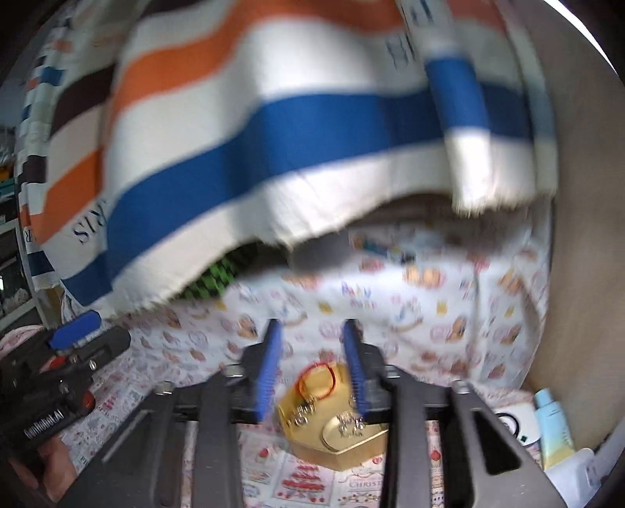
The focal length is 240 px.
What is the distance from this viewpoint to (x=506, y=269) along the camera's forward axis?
7.95 inches

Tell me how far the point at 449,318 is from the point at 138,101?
15.77 inches

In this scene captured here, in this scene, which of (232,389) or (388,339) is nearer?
(232,389)

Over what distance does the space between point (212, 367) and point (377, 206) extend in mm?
360

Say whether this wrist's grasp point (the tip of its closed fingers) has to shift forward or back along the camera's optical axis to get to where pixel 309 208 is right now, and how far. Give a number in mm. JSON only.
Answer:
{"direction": "forward", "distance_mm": 46}

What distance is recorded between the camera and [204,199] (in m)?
0.216

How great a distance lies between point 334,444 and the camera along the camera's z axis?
190 millimetres

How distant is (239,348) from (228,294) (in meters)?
0.088

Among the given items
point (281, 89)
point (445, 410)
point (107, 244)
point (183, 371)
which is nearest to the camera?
point (445, 410)

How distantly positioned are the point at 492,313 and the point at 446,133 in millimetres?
213

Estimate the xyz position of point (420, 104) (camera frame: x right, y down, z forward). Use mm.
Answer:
(109, -162, 186)

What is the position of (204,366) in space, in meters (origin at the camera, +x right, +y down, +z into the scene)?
(-0.178, 0.169, 0.341)

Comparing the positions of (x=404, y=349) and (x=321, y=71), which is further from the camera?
(x=404, y=349)

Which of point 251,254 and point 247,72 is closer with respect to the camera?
point 247,72

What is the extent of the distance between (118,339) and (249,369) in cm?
11.0

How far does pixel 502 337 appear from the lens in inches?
9.30

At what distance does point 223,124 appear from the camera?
0.199m

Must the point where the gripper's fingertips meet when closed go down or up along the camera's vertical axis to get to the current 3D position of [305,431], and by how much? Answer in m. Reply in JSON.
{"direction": "down", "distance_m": 0.146}

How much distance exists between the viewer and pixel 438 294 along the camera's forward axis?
22.9cm

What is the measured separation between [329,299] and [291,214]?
0.373 feet

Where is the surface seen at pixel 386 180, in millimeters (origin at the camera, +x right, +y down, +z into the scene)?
(70, -80, 214)

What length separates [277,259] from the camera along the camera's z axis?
337 mm

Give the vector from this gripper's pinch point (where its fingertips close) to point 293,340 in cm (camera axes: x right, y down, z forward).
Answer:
(-2.5, 5.9, 15.8)

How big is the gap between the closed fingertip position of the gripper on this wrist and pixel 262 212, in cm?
11.1

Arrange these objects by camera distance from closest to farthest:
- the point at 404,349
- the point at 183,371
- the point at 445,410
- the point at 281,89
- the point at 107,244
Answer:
1. the point at 445,410
2. the point at 281,89
3. the point at 107,244
4. the point at 404,349
5. the point at 183,371

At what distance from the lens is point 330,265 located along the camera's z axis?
0.268 meters

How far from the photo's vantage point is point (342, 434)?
201mm
